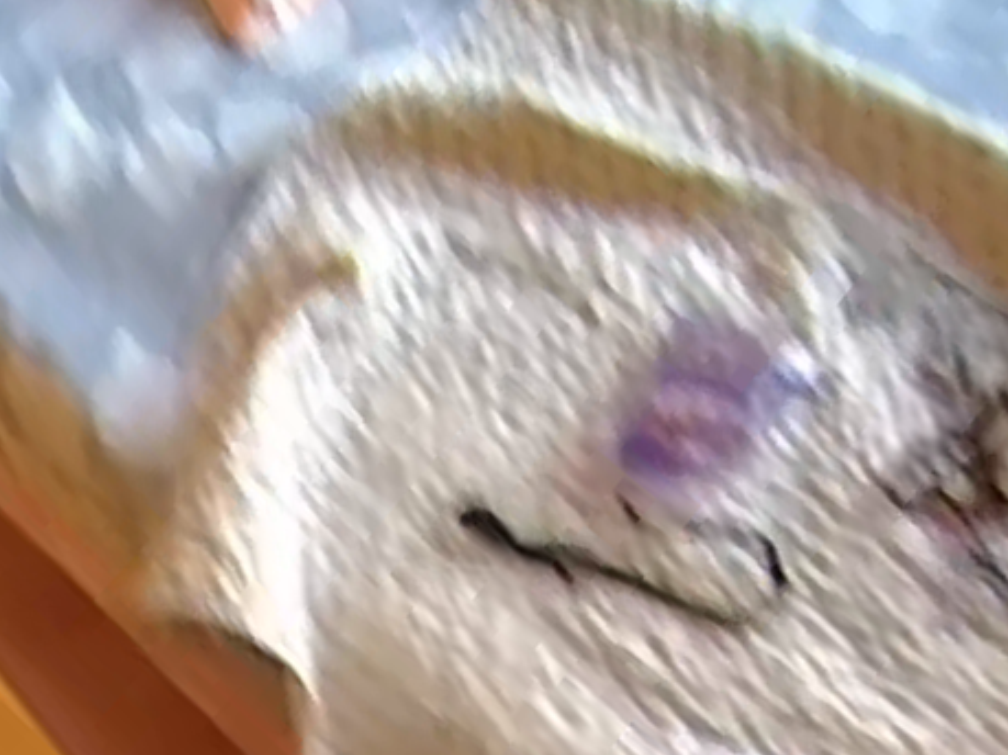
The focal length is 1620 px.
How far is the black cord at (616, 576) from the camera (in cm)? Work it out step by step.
Endpoints: (463, 531), (785, 568)
Physical size ≈ 21.6 cm
Apparent size = √((785 − 463)² + (568 − 531)²) = 324 px
Depth = focal length × physical size / apparent size = 1620 × 21.6 / 324 = 108.0 cm
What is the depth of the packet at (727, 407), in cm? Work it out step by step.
Endpoints: (756, 333), (650, 495)
Physical size ≈ 13.3 cm
Apparent size = √((756 − 650)² + (495 − 333)²) = 194 px
Depth = focal length × physical size / apparent size = 1620 × 13.3 / 194 = 111.1 cm
